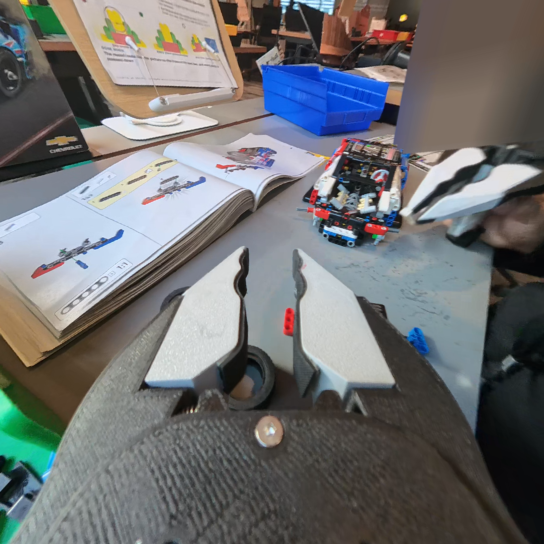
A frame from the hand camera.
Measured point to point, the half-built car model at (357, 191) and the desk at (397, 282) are 5.5 inches apart.
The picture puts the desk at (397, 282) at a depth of 9.8 inches.
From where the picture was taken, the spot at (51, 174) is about 13.7 inches away.
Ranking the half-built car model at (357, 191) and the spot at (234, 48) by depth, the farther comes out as the spot at (234, 48).
